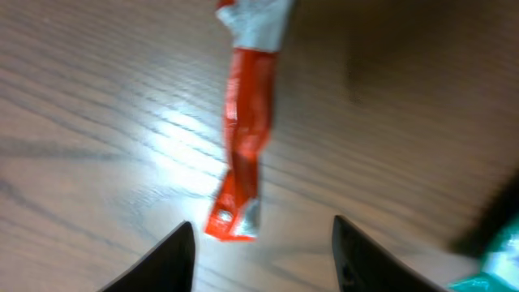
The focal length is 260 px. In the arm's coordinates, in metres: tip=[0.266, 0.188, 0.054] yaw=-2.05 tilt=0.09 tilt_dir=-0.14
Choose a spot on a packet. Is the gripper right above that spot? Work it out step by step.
Packet: at (496, 279)
Where the gripper would land: (260, 166)
Gap right in the picture ≈ 0.136 m
Gap up in the picture ≈ -0.057 m
Picture right, in the arm's axes = (cos(yaw), sin(yaw)) = (cos(-2.05), sin(-2.05)) = (-0.461, -0.887)
Picture up, in the arm's axes = (-sin(yaw), cos(yaw)) = (0.887, -0.461)
Move = gap right × picture right + gap up × picture up = 0.136 × (-0.461, -0.887) + (-0.057) × (0.887, -0.461) = (-0.113, -0.094) m
Goal = tip + move = (0.266, 0.188) + (-0.113, -0.094) = (0.153, 0.094) m
Distance to move = √((-0.113)² + (-0.094)²) = 0.147 m
Lined up (within 0.02 m)? 0.147 ≥ 0.02, so no
